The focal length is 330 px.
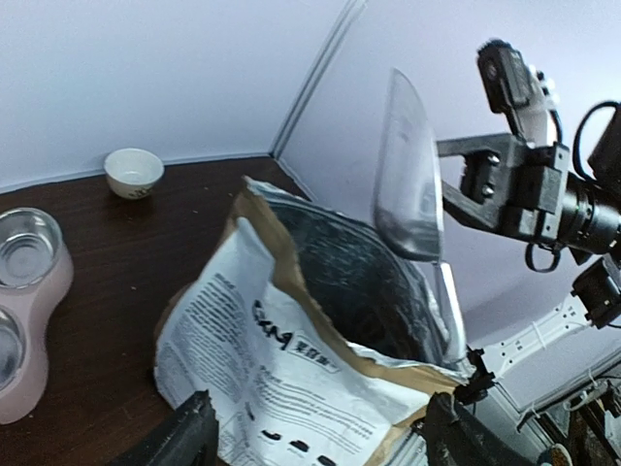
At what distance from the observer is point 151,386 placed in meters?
0.367

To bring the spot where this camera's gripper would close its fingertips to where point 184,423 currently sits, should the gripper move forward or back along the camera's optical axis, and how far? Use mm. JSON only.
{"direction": "back", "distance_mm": 21}

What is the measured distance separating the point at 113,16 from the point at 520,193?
619 millimetres

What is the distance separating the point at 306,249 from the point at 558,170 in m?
0.204

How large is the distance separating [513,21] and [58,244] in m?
0.908

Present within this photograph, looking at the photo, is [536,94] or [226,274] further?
[226,274]

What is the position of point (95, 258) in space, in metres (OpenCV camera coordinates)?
(-0.363, 0.026, 0.445)

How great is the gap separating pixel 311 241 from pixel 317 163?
0.661 m

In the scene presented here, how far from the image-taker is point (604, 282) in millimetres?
373

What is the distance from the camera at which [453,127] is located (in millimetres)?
641

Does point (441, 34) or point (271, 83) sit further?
point (271, 83)

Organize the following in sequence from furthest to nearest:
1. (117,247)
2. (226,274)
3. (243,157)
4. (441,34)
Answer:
1. (243,157)
2. (441,34)
3. (117,247)
4. (226,274)

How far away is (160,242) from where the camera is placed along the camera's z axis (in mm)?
537

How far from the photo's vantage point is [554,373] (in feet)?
1.923

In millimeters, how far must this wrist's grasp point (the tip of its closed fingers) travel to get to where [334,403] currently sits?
158

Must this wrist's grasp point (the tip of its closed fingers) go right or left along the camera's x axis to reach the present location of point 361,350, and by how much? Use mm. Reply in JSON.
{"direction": "right", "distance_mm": 24}

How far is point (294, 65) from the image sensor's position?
76.0 centimetres

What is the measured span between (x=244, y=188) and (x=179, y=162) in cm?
56.1

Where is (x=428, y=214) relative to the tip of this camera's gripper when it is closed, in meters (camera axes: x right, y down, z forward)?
(0.055, -0.068, 0.069)

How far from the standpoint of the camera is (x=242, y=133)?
2.698 ft

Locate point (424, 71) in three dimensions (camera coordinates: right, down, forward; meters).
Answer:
(0.238, -0.387, 0.645)

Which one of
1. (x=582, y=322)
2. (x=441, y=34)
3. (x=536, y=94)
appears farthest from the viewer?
(x=441, y=34)

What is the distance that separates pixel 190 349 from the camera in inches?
10.56

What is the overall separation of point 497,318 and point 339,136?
1.988ft

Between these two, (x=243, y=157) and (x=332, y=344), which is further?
(x=243, y=157)

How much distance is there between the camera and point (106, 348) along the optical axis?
14.44 inches

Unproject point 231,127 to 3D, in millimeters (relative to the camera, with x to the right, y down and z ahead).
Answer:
(-225, -294, 781)
